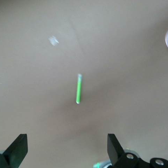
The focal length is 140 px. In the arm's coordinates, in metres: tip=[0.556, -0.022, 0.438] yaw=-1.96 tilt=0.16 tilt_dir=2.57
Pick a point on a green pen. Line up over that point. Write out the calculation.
Green pen: pixel (78, 88)
Spot straight below the gripper: (76, 75)
Error right in the image: about 0.007 m
Error up in the image: about -0.059 m
Image right, in the arm's axes = (cos(yaw), sin(yaw)) = (cos(-1.96), sin(-1.96)) = (-0.379, -0.925)
Image up, in the arm's axes = (-sin(yaw), cos(yaw)) = (0.925, -0.379)
Move = error right * image right + error up * image up = 0.007 * (-0.379, -0.925) + (-0.059) * (0.925, -0.379) = (-0.057, 0.016) m
Target = tip + move = (0.556, -0.022) + (-0.057, 0.016) = (0.499, -0.006) m
Length of the move = sqrt((-0.057)^2 + 0.016^2) = 0.059 m
Lined up already (within 0.02 m)? 0.059 >= 0.02, so no
